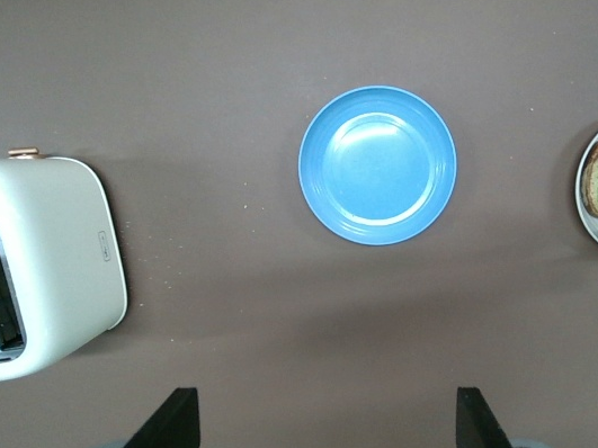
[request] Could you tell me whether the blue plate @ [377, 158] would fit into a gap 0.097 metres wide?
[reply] No
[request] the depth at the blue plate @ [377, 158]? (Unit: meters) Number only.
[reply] 0.564
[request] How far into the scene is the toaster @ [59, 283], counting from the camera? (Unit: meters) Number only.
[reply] 0.449
